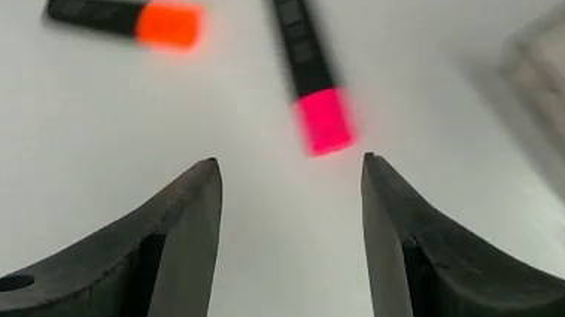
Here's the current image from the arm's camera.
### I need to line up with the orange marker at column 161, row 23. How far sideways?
8.1 centimeters left.

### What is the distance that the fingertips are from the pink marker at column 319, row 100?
Approx. 16.5 centimeters.

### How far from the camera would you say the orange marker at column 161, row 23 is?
Approx. 34.1 centimeters.

